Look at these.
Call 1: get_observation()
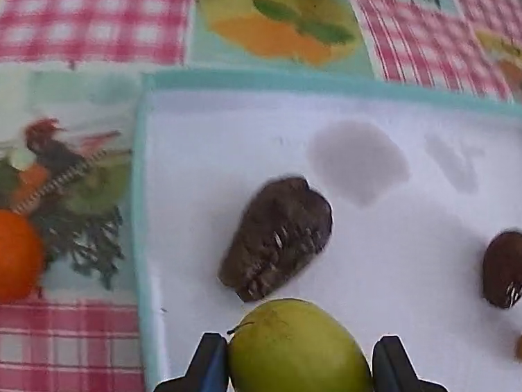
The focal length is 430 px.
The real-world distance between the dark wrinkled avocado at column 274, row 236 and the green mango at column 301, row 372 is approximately 0.071 meters.
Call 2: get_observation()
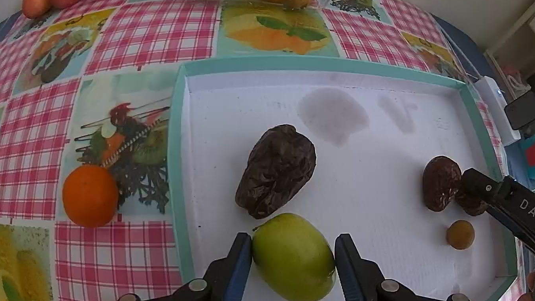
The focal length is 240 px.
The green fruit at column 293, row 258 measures 0.036 meters across.
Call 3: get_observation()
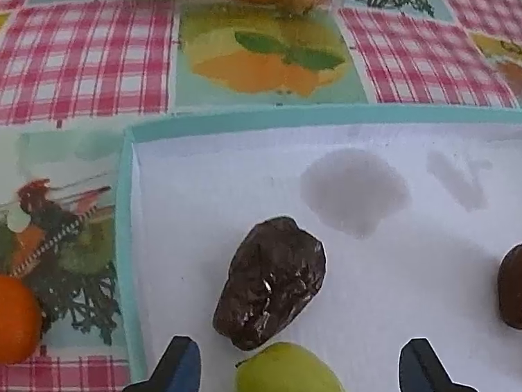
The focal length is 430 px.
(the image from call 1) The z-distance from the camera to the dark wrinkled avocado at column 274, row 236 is 0.163 meters.
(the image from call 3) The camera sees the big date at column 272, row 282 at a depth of 0.165 meters.
